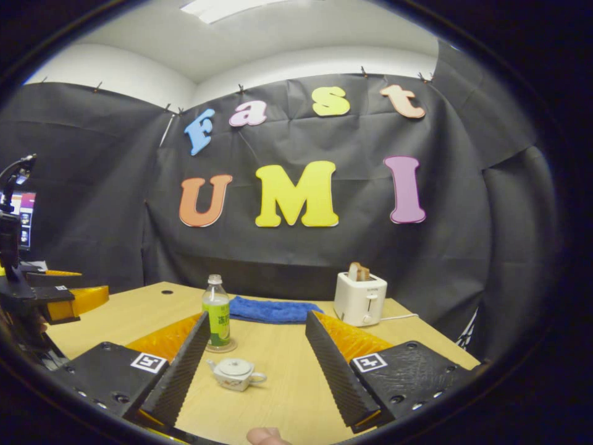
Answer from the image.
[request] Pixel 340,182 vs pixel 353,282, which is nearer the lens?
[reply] pixel 353,282
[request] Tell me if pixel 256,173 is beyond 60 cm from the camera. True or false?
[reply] true
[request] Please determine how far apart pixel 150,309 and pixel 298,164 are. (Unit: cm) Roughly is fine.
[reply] 92 cm
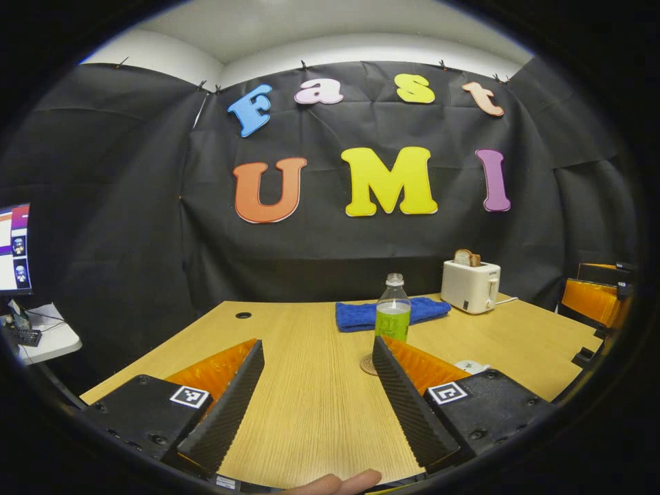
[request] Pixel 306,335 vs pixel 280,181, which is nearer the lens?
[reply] pixel 306,335
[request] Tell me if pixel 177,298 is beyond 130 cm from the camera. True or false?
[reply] false
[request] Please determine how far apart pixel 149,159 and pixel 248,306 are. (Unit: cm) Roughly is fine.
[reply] 75 cm
